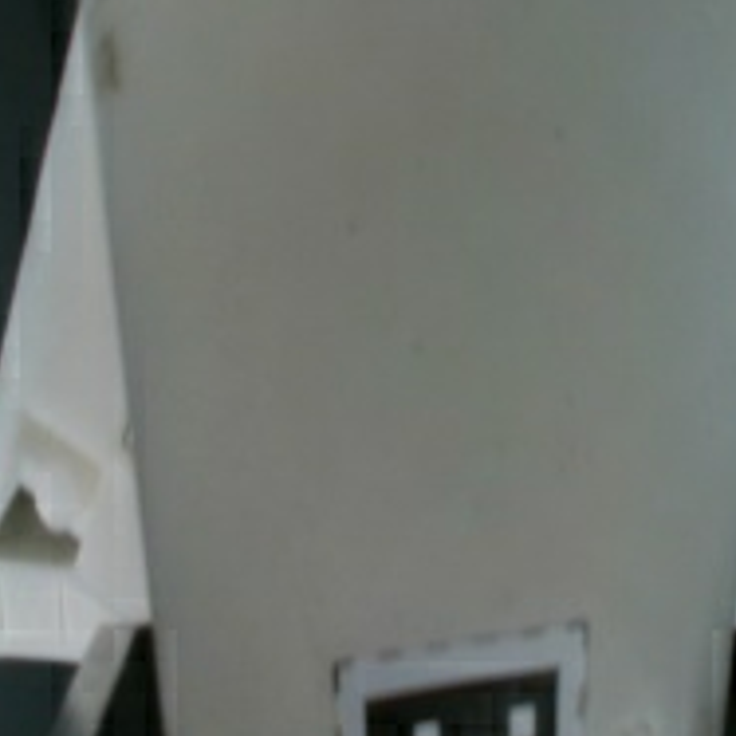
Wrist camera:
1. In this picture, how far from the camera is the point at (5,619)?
22.3 centimeters
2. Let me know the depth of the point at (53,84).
21.6 centimeters
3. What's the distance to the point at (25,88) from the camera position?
21.6 centimeters
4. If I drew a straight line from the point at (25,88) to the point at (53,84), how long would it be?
0.9 centimeters
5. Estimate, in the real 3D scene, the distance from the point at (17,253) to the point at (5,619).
7.1 centimeters
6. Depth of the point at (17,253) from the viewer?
22.6 centimeters
